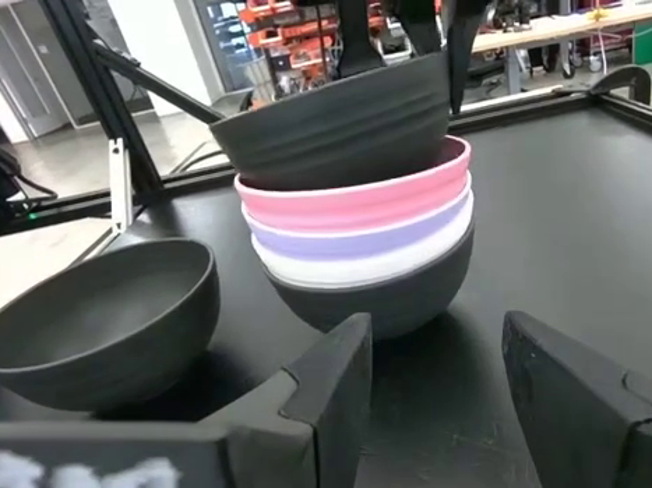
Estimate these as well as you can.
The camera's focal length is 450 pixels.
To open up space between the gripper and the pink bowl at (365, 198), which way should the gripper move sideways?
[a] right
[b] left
[a] right
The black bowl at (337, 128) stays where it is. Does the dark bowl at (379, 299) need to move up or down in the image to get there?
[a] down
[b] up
[b] up
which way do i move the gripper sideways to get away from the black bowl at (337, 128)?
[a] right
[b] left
[a] right
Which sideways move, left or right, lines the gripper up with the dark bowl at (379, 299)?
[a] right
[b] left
[b] left
